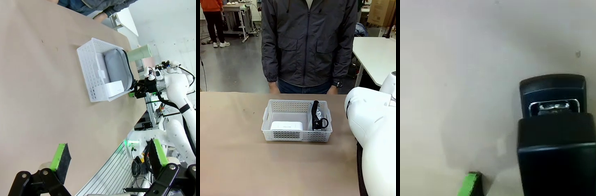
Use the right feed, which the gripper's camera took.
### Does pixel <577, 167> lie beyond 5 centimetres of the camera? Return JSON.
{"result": true}

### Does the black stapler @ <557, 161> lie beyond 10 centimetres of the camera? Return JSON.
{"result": false}

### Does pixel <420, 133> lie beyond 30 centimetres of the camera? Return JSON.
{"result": false}

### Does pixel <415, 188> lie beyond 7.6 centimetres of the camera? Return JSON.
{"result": true}

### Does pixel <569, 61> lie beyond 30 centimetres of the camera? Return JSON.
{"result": false}

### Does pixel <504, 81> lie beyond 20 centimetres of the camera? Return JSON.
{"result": false}

